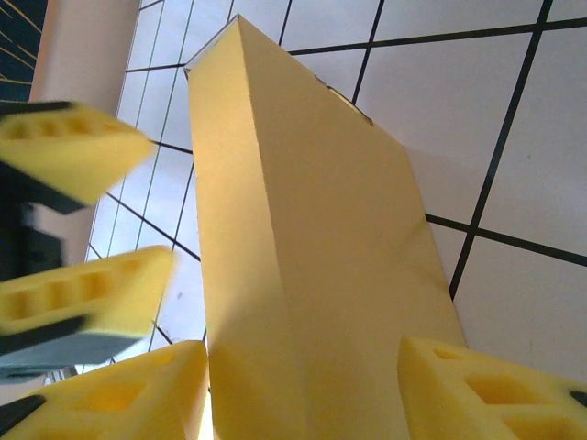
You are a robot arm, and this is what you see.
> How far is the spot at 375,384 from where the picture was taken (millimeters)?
Depth: 98 millimeters.
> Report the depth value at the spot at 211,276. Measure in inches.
It's roughly 3.9 inches from the lens.
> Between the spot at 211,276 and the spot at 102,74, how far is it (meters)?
approx 0.705 meters
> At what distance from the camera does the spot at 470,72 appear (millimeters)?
Depth: 190 millimeters.
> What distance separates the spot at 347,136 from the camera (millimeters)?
Its depth is about 149 millimeters.
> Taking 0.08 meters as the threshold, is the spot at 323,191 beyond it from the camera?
Yes.
